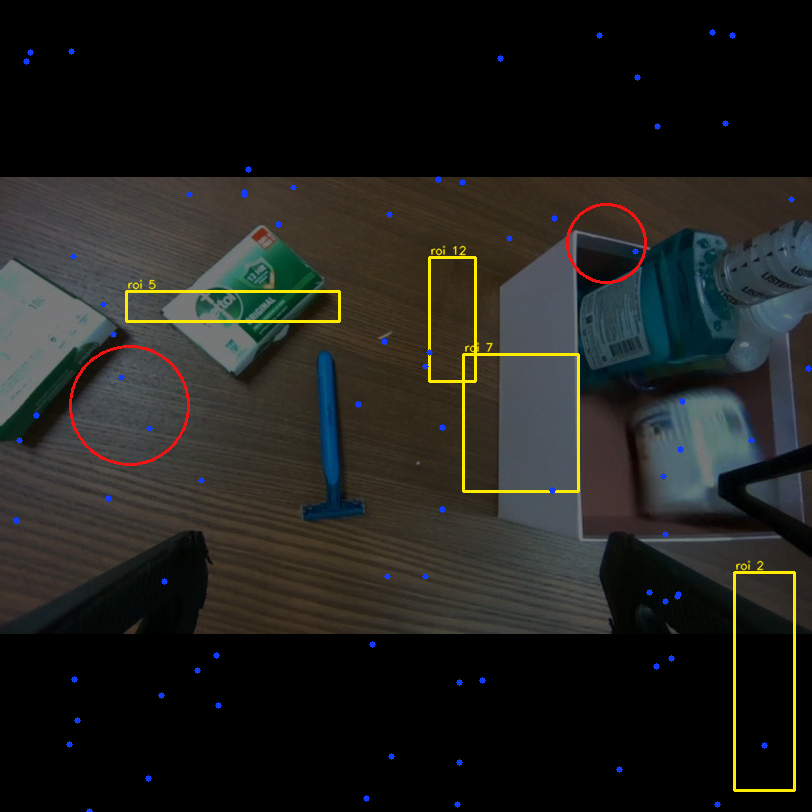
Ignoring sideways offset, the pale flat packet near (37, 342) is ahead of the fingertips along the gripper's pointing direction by 14.5 cm.
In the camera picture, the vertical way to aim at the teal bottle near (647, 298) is up.
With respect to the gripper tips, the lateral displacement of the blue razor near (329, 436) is 5.1 cm to the left.
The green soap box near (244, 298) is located 21.5 cm from the end effector's fingertips.
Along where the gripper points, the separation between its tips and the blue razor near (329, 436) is 16.7 cm.
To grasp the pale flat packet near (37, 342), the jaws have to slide left.
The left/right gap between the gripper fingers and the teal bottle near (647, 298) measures 15.1 cm to the right.
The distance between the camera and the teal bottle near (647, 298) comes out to 25.5 cm.
